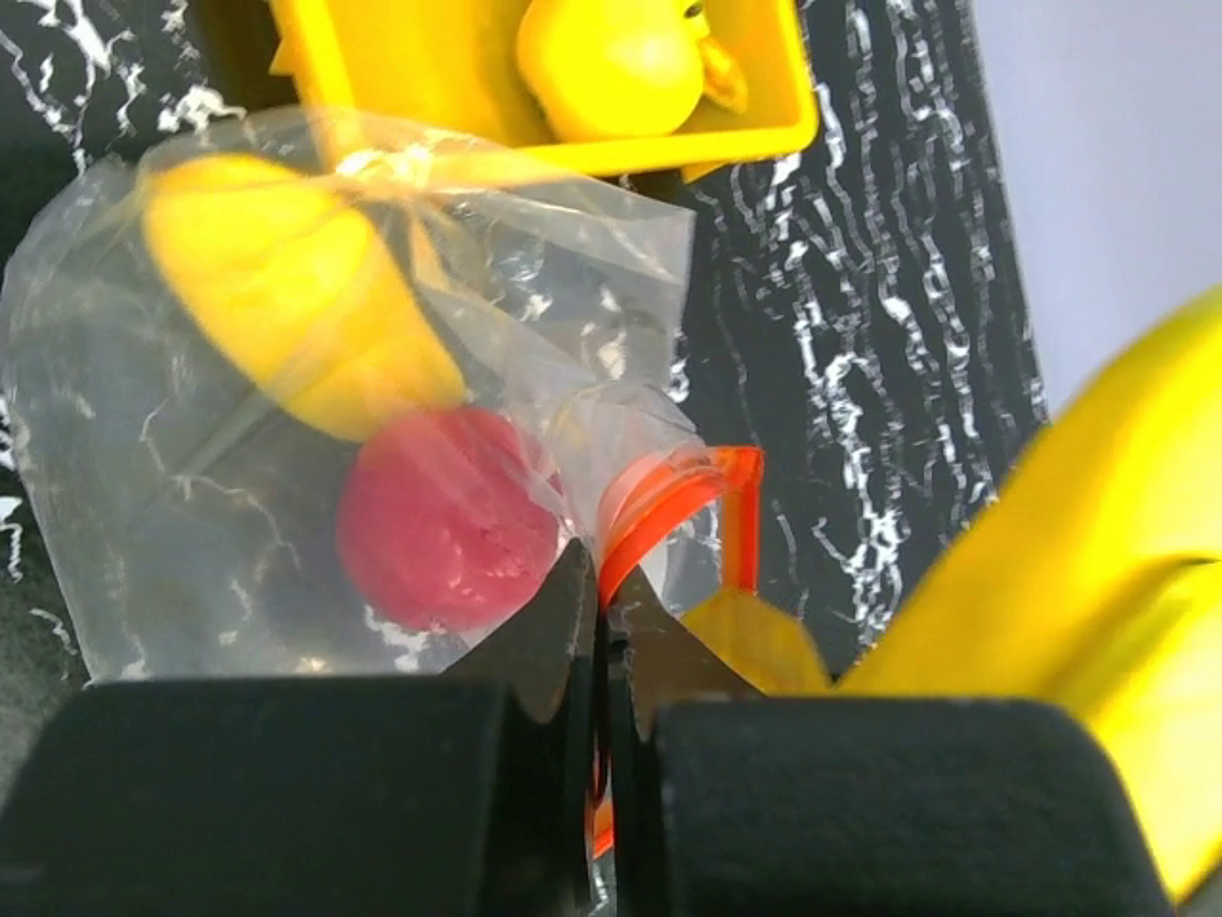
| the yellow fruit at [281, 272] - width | 6.3 centimeters |
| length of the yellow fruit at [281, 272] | 10.4 centimeters |
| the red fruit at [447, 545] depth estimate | 23.2 centimeters |
